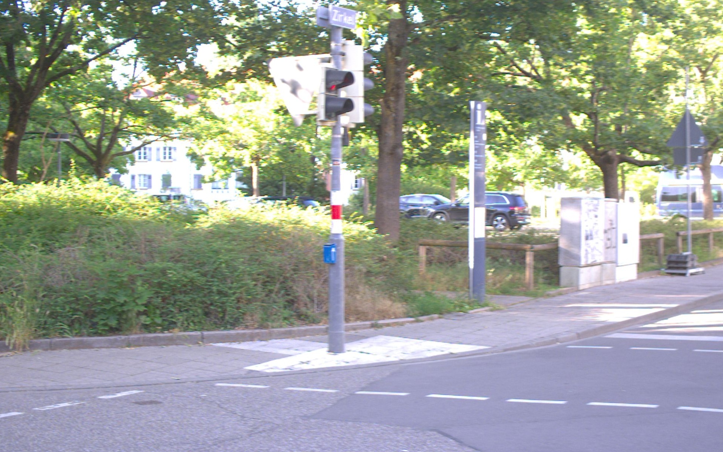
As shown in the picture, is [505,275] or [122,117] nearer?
[505,275]

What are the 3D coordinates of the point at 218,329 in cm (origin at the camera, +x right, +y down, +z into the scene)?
(-153, 110, 1387)

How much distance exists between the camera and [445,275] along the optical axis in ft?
69.3

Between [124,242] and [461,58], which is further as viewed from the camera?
[461,58]

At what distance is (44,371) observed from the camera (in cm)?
1193

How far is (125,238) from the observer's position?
14476 millimetres

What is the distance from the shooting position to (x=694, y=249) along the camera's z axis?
2760 centimetres

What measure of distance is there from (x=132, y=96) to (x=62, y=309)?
24.8 meters

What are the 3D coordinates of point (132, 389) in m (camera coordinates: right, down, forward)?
(-2.00, 1.41, 11.30)

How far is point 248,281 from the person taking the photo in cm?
1408

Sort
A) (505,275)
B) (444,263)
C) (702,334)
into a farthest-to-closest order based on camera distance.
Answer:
(444,263) → (505,275) → (702,334)

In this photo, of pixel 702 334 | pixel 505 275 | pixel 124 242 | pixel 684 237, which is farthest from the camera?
pixel 684 237

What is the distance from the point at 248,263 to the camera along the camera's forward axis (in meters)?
14.2

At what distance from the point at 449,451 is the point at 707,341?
734cm

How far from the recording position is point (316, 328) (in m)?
14.5

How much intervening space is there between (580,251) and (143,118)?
2417cm

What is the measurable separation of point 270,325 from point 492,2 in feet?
37.2

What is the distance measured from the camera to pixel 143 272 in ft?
44.1

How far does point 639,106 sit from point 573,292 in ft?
43.2

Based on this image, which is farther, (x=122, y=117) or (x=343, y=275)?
(x=122, y=117)

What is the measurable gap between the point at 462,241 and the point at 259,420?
11582 millimetres

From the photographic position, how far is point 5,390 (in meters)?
11.2

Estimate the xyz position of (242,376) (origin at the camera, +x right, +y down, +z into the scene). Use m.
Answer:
(-1.09, 1.37, 11.90)
